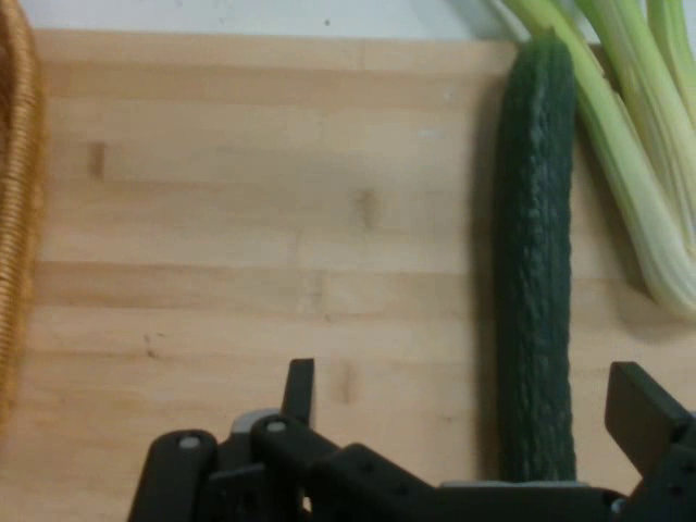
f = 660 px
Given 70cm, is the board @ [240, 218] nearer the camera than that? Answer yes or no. Yes
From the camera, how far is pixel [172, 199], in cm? 36.3cm
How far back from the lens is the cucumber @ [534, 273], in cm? 31.9cm
